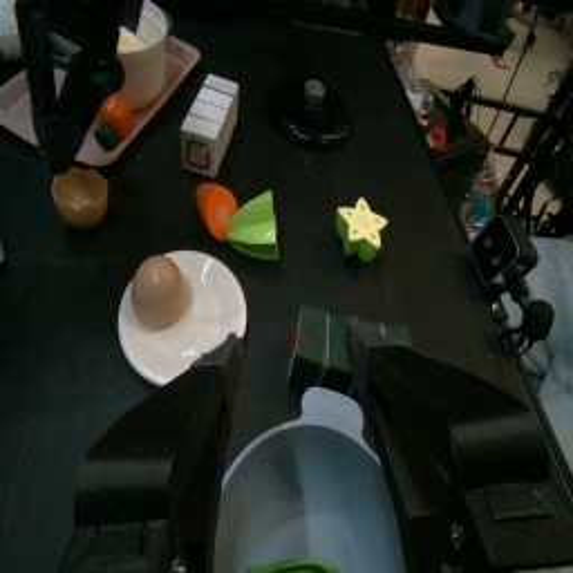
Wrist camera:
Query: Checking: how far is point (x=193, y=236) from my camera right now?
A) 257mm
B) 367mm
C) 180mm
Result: B) 367mm
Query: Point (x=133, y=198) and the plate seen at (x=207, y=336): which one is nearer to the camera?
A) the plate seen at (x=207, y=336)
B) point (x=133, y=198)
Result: A) the plate seen at (x=207, y=336)
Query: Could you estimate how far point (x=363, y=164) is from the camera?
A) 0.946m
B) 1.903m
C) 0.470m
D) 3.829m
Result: C) 0.470m
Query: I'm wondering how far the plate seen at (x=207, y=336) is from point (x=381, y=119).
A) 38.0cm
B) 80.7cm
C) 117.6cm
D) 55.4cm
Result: A) 38.0cm
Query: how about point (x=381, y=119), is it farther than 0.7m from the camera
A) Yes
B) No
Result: B) No
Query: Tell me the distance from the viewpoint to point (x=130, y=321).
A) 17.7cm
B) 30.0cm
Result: B) 30.0cm
